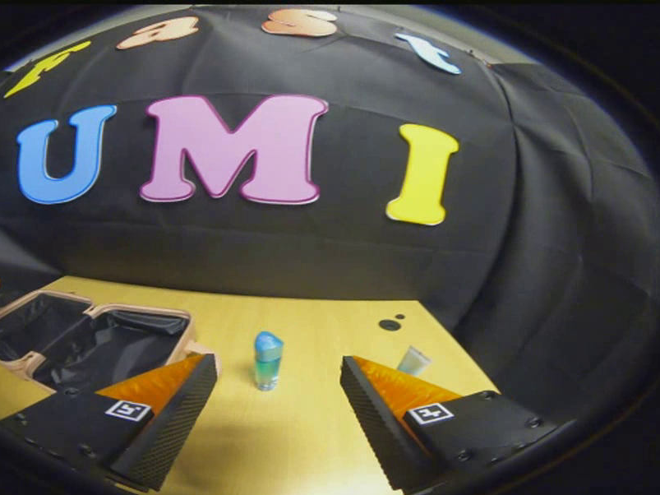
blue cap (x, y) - (268, 341)
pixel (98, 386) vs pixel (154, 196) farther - pixel (154, 196)
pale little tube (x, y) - (413, 361)
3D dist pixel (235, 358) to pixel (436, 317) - 0.685 m
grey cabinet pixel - not in view
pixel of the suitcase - (77, 343)
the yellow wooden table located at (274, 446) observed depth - 0.199 m
